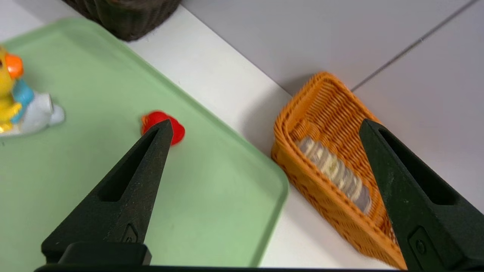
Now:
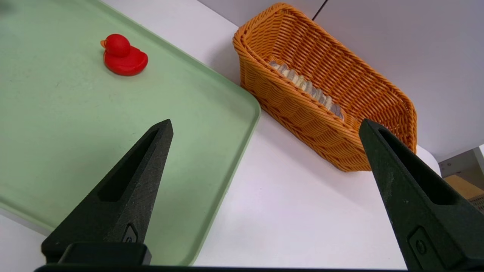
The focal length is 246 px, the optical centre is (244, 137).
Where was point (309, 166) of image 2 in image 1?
[330, 249]
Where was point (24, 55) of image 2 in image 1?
[66, 126]
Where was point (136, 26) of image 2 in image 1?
[175, 87]
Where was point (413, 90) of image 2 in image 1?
[443, 171]
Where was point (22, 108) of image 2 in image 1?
[61, 189]
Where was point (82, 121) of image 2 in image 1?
hidden
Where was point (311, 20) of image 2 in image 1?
[350, 92]
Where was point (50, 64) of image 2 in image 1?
[90, 135]
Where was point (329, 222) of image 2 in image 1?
out of view
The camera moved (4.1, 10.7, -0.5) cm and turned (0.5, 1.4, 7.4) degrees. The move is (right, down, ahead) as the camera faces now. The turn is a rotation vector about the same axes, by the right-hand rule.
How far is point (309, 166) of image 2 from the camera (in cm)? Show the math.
In image 1: (330, 249)
Lens distortion: small
With the camera's turn undone = (330, 249) rotated by (-0.5, -1.4, -7.4) degrees = (337, 239)
Parallax in y = 239 - 166 = 73 px
Pixels from centre = 239 - 137 = 102 px
Depth = (focal length · move down - pixels from centre · move ahead) / parallax = (246 · 10.7 - 102 · (-0.5)) / 73 = (2632.2 - (-51)) / 73 = 2683.2 / 73 = 36.8 cm
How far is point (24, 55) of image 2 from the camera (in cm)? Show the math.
In image 1: (66, 126)
Lens distortion: small
With the camera's turn undone = (66, 126) rotated by (-0.5, -1.4, -7.4) degrees = (57, 152)
Parallax in y = 152 - 55 = 97 px
Pixels from centre = 152 - 137 = 15 px
Depth = (focal length · move down - pixels from centre · move ahead) / parallax = (246 · 10.7 - 15 · (-0.5)) / 97 = (2632.2 - (-7.5)) / 97 = 2639.7 / 97 = 27.2 cm
